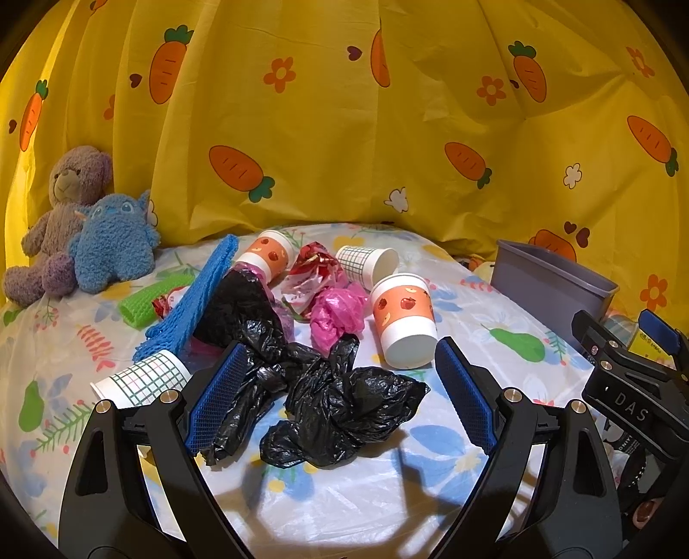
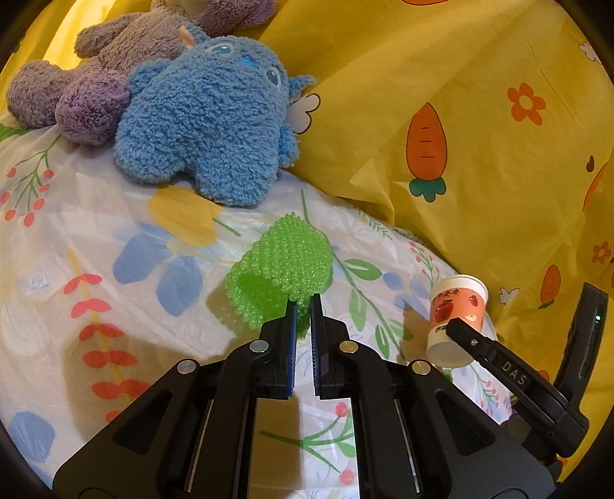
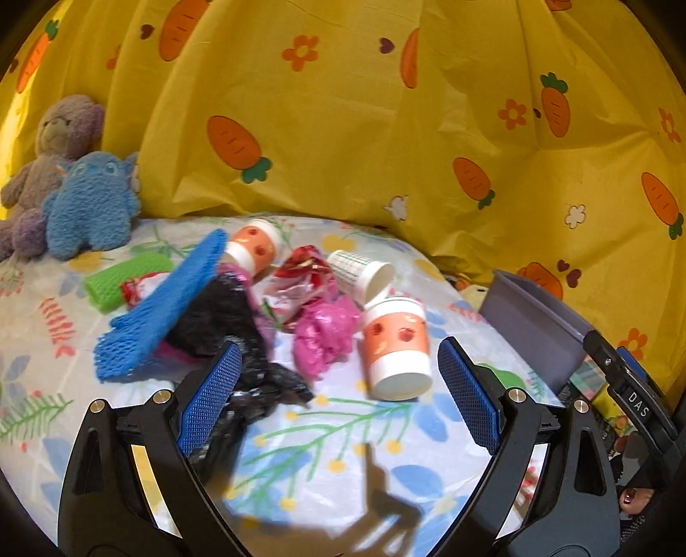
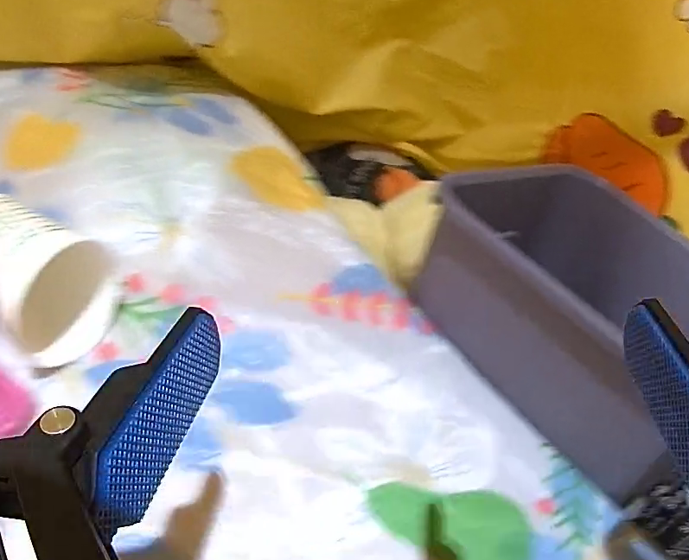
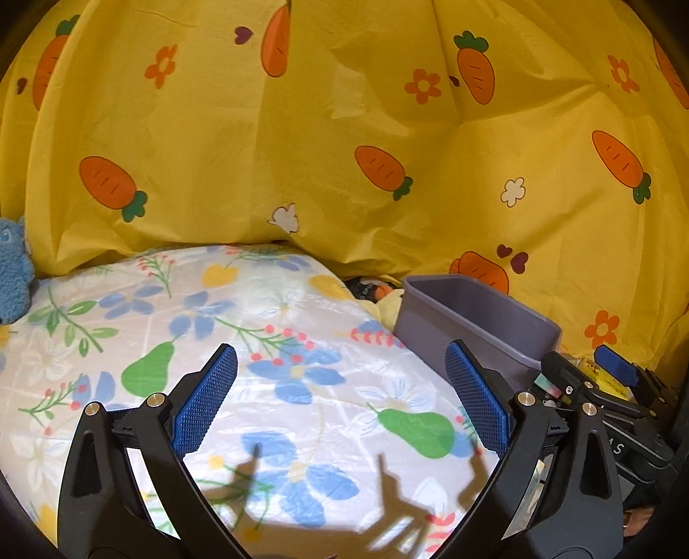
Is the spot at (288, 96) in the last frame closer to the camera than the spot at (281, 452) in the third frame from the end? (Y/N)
N
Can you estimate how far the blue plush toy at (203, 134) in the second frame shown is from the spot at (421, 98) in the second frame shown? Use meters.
0.214 metres
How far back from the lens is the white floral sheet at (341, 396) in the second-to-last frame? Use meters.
0.277 metres
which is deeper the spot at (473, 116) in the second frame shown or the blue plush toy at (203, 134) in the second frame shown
the spot at (473, 116) in the second frame shown
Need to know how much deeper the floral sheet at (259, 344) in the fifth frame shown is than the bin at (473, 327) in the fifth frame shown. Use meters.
0.039 metres
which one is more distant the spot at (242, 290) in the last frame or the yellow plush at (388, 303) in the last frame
the yellow plush at (388, 303) in the last frame
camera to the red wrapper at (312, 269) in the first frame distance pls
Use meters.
0.312 metres
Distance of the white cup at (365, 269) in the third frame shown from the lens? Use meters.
0.320 metres
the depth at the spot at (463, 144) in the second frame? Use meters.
0.286 metres
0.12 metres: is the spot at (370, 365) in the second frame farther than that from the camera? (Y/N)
N
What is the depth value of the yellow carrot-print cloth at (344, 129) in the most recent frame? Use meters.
0.477 metres
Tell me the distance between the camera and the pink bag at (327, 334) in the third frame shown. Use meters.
0.224 metres
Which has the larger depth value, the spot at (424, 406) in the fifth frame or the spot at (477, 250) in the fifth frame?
the spot at (477, 250) in the fifth frame
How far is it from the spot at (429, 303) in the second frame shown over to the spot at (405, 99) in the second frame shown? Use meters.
0.273 metres
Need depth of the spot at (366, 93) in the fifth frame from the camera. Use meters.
0.447 metres
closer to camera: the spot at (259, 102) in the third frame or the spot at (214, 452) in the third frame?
the spot at (214, 452) in the third frame
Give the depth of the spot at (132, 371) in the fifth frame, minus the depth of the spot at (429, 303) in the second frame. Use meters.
-0.099 metres
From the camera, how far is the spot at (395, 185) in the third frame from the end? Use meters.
0.472 metres
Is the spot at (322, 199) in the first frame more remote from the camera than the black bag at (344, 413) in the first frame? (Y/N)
Y
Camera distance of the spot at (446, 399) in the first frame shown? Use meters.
0.206 metres
